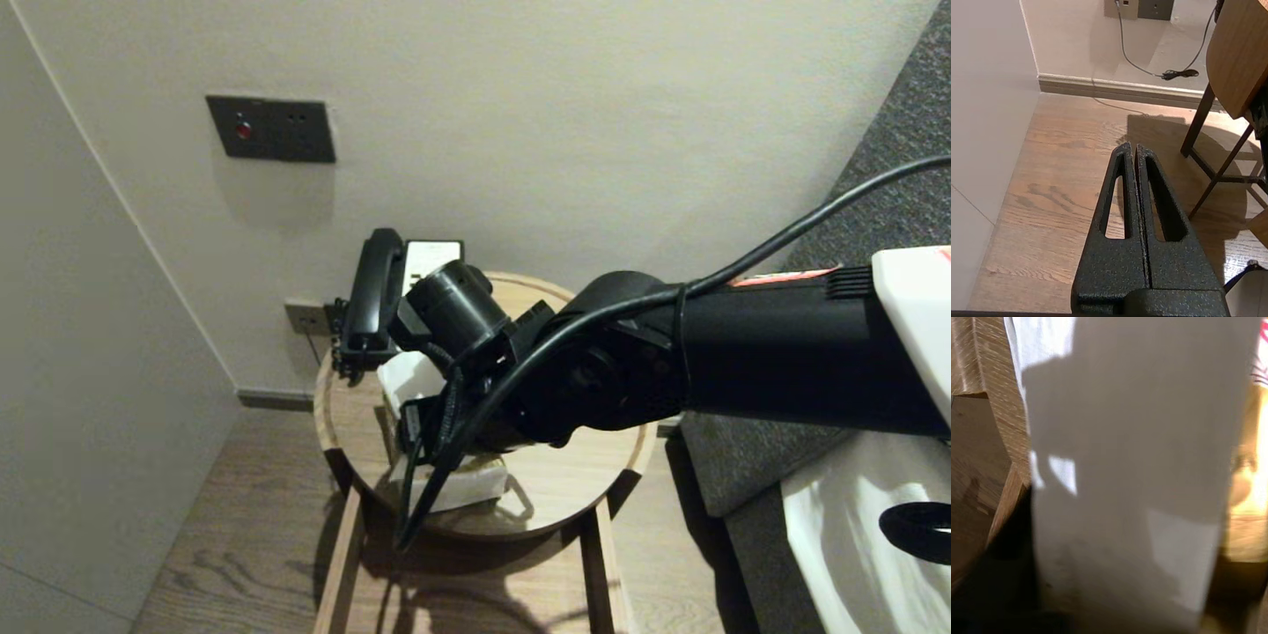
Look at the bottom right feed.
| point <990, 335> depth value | 0.16 m |
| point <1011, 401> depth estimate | 0.17 m |
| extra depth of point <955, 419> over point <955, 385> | 0.60 m |
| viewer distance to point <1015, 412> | 0.17 m |
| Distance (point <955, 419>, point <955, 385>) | 0.68 m |
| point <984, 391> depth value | 0.17 m |
